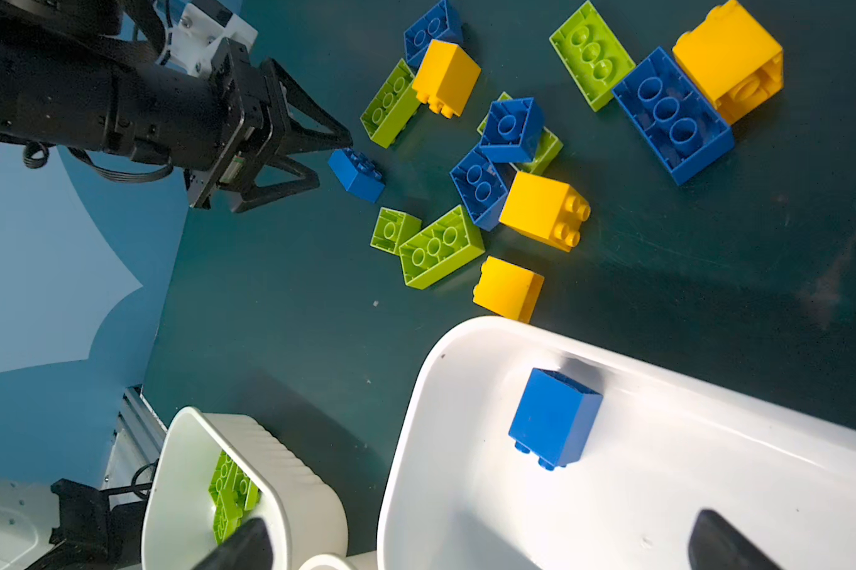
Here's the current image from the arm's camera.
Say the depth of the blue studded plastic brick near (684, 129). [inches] 8.8 inches
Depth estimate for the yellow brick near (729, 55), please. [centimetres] 20.1 centimetres
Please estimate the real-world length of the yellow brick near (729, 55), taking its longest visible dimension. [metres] 0.048 metres
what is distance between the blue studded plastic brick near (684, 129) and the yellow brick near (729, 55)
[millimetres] 35 millimetres
